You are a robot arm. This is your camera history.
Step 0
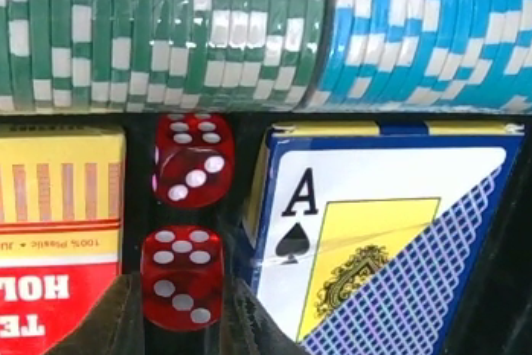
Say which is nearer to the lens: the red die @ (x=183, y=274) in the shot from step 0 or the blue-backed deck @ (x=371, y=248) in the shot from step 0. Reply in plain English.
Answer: Out of the red die @ (x=183, y=274) in the shot from step 0 and the blue-backed deck @ (x=371, y=248) in the shot from step 0, closest to the camera is the red die.
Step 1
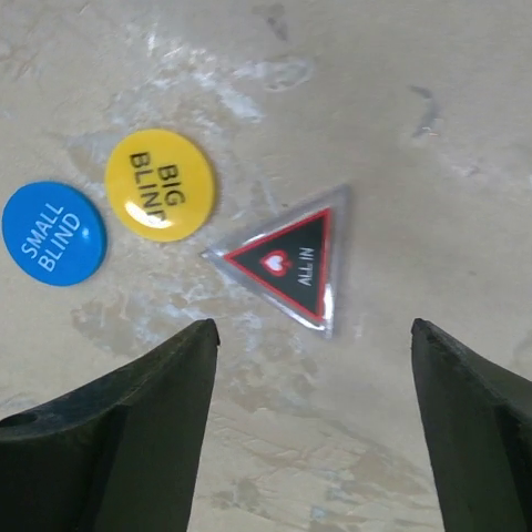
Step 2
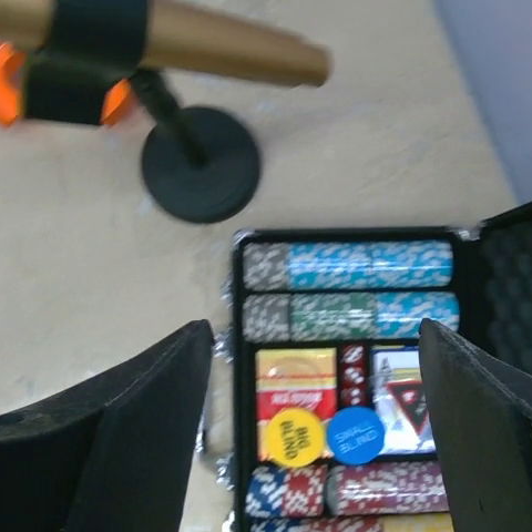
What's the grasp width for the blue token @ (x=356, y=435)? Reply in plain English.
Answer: The real width of the blue token @ (x=356, y=435) is roughly 4.8 centimetres.
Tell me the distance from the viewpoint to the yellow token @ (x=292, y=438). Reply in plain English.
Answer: The camera sees the yellow token @ (x=292, y=438) at a depth of 39.6 centimetres.
